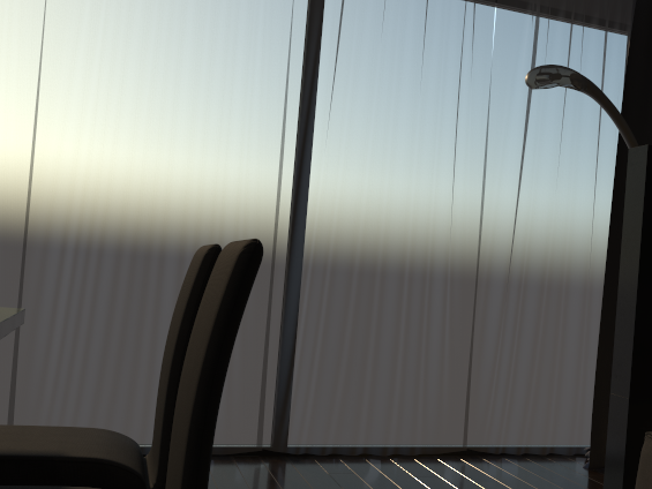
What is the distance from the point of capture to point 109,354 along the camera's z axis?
484 cm

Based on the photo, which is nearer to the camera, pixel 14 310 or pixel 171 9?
pixel 14 310

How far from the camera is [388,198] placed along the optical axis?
5.29m

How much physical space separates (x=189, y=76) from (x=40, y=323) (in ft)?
4.27

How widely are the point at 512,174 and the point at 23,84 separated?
7.90 ft

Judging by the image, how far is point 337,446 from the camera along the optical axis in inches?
204

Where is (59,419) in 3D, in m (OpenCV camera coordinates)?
(-1.16, 0.78, 4.79)

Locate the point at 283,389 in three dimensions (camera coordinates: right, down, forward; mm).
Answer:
(-202, 708, 5068)

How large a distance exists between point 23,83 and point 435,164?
197 cm

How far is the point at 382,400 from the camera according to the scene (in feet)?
17.1

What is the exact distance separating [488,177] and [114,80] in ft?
6.29

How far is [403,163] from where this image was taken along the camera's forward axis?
5.25m

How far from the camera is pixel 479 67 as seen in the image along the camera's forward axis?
539 cm

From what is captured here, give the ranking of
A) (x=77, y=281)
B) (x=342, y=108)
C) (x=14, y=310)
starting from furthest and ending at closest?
(x=342, y=108)
(x=77, y=281)
(x=14, y=310)

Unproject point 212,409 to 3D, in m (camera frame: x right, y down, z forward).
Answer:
(-0.17, 0.26, 1.64)

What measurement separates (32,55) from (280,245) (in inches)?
54.0

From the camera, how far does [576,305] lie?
5.54 meters

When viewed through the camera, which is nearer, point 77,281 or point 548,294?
point 77,281

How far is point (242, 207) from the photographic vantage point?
16.5 ft

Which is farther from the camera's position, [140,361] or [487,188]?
[487,188]

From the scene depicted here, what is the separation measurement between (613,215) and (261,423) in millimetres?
2085

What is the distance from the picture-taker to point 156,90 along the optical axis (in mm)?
4941

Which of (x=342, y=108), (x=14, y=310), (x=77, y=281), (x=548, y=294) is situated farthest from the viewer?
(x=548, y=294)
